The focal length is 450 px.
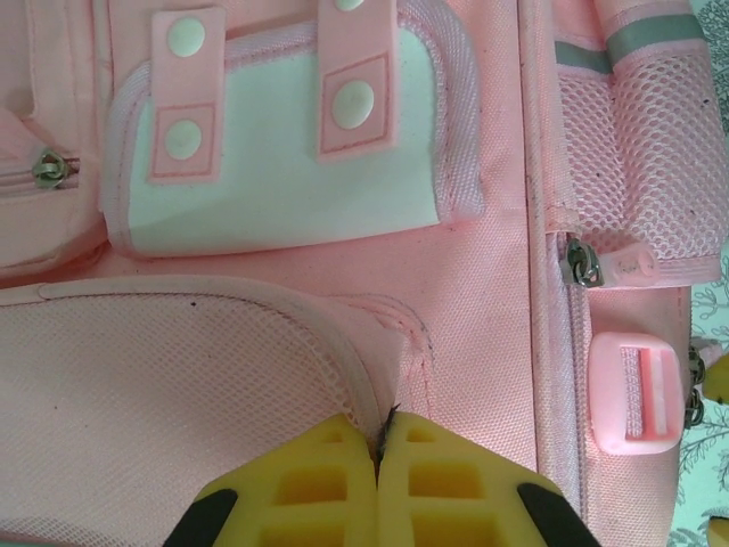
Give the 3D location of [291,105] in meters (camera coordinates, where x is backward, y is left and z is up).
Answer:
(-0.129, 0.023, 0.049)

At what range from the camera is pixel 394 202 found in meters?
0.122

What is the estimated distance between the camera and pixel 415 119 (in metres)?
0.118

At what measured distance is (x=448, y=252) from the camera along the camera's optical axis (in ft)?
0.400

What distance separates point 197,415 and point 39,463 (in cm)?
4.5

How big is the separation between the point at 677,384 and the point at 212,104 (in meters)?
0.163

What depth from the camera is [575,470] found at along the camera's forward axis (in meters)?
0.122

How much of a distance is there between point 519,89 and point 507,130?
1.3cm

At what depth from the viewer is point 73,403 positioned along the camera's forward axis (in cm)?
10.1

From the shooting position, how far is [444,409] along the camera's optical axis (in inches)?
4.64

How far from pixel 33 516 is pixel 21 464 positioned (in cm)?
1.3

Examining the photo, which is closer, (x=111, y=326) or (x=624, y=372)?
(x=111, y=326)

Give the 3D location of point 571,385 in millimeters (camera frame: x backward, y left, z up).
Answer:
(-121, -56, -31)

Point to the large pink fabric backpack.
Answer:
[489, 284]

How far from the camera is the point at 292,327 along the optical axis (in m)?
0.087

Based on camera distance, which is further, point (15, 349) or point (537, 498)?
point (15, 349)

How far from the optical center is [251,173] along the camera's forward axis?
13.2 cm

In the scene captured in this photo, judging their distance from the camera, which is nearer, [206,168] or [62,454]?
[62,454]

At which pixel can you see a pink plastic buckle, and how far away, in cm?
[636, 390], 12.8 cm
